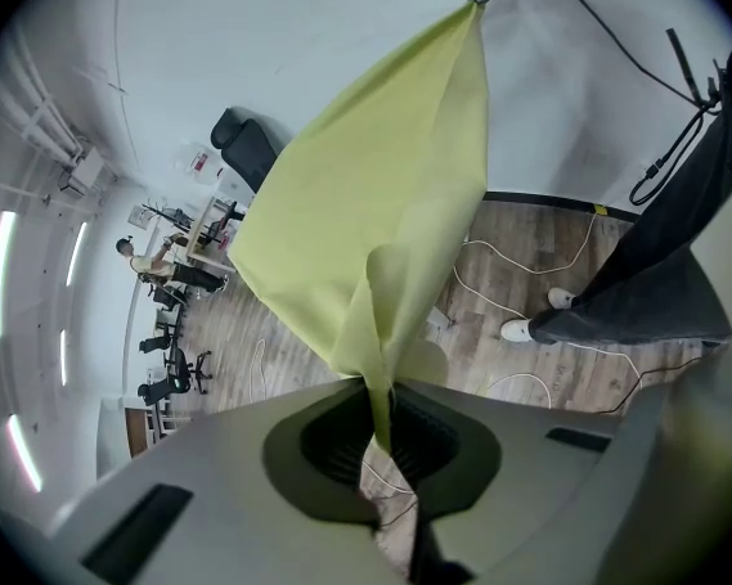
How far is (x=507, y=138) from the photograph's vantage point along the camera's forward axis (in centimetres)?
56.7

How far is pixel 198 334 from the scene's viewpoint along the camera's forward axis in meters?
2.988

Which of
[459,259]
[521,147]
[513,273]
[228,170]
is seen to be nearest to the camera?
[521,147]

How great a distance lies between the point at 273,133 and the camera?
0.957m

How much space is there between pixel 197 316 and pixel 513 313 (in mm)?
4857

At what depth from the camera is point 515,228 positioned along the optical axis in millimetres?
866

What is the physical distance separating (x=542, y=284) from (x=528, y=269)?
0.105 meters

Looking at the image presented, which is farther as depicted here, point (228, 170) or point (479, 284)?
point (228, 170)

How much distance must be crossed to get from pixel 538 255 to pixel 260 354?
2286 mm

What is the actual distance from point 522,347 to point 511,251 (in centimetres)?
49.3

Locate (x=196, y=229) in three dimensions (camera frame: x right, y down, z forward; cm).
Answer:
(-225.7, -80.5, 201.5)

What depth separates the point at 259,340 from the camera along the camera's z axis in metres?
1.806

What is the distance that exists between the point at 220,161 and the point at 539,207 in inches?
99.88

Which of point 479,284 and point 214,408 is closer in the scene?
point 479,284

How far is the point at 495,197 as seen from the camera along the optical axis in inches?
36.62

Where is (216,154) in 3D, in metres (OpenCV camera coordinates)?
(-1.400, -1.257, 1.289)

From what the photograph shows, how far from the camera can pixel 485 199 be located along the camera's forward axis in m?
0.985

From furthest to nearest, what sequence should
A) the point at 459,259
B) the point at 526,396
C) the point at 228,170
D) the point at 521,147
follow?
the point at 228,170 → the point at 459,259 → the point at 526,396 → the point at 521,147

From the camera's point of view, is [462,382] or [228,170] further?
[228,170]

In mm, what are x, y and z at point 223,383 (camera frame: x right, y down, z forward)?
(-1831, 1193, 2061)

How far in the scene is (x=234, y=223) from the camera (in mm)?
1925

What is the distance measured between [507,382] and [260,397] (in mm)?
1958

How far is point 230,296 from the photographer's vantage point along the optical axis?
245.7 centimetres
